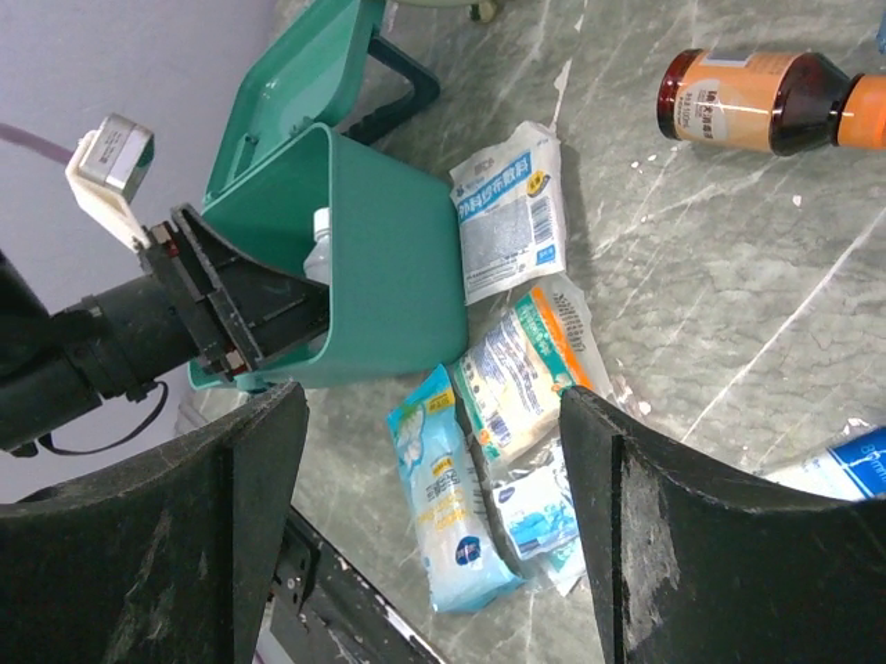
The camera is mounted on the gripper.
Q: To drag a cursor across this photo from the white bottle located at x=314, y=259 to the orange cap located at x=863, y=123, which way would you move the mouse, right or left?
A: right
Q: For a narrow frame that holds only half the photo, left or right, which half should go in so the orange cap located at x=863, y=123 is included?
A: right
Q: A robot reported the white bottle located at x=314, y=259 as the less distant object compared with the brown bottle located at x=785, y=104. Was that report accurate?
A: no
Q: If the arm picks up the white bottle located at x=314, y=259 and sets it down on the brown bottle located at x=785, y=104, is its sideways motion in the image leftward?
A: no
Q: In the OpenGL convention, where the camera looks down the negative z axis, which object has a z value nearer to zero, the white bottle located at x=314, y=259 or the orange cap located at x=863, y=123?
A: the orange cap
